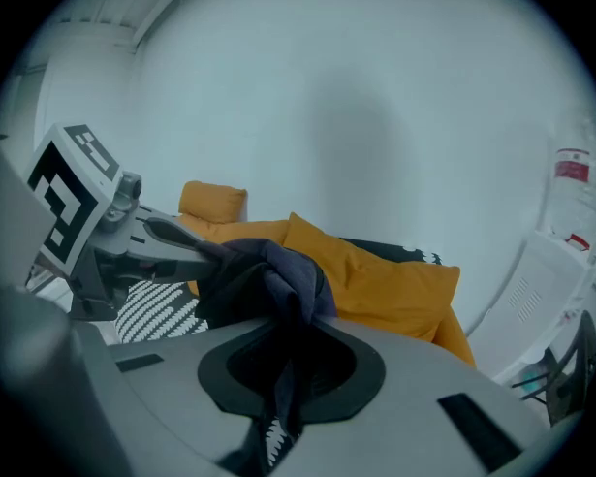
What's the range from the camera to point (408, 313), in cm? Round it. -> Close to 26 centimeters.
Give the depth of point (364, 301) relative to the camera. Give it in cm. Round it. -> That's 30 centimeters.
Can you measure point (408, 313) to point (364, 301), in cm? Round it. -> It comes to 11 centimeters.
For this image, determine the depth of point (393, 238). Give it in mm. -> Depth: 439 millimeters.
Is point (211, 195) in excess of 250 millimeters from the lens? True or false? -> true
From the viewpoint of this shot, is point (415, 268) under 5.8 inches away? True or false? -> false
